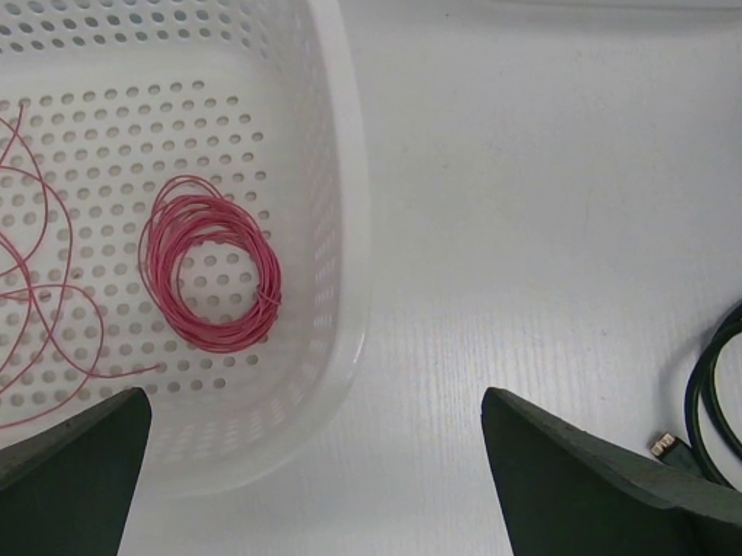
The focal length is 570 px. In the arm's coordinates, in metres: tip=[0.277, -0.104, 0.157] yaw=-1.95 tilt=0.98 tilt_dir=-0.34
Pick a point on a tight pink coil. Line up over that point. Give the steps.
Tight pink coil: pixel (185, 221)
Where the gripper would land: (323, 397)
Error right in the picture ≈ -0.075 m
Error up in the picture ≈ 0.088 m
Picture right, in the arm's axes = (cos(yaw), sin(yaw)) = (cos(-1.95), sin(-1.95)) = (-0.370, -0.929)
Picture up, in the arm's axes = (-sin(yaw), cos(yaw)) = (0.929, -0.370)
Move = error right · picture right + error up · picture up = -0.075 · (-0.370, -0.929) + 0.088 · (0.929, -0.370) = (0.110, 0.037) m
New position = tip + move = (0.277, -0.104) + (0.110, 0.037) = (0.387, -0.067) m
Length of the move = √(0.110² + 0.037²) = 0.116 m
Lined up already (within 0.02 m)? 0.116 ≥ 0.02, so no
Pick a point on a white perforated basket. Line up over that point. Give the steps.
White perforated basket: pixel (146, 80)
Where the gripper would land: (323, 397)
Error right in the picture ≈ -0.100 m
Error up in the picture ≈ 0.167 m
Picture right, in the arm's axes = (cos(yaw), sin(yaw)) = (cos(-1.95), sin(-1.95)) = (-0.370, -0.929)
Picture up, in the arm's axes = (-sin(yaw), cos(yaw)) = (0.929, -0.370)
Move = error right · picture right + error up · picture up = -0.100 · (-0.370, -0.929) + 0.167 · (0.929, -0.370) = (0.192, 0.031) m
New position = tip + move = (0.277, -0.104) + (0.192, 0.031) = (0.469, -0.073) m
Length of the move = √(0.192² + 0.031²) = 0.194 m
Lined up already (within 0.02 m)? 0.194 ≥ 0.02, so no
